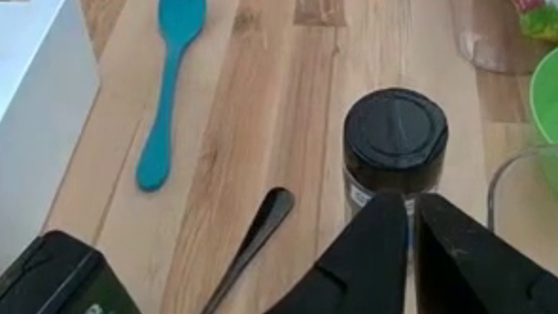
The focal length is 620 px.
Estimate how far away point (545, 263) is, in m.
0.334
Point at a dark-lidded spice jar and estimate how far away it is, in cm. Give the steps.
Position in the image: (398, 131)
Opposite edges: (345, 154), (443, 154)
Span in the image = 443 - 345 = 98 px
True span ≈ 4.1 cm
Depth = focal length * true span / span in the image = 620 * 4.1 / 98 = 25.9 cm
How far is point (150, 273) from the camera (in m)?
0.329
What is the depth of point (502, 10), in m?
0.467
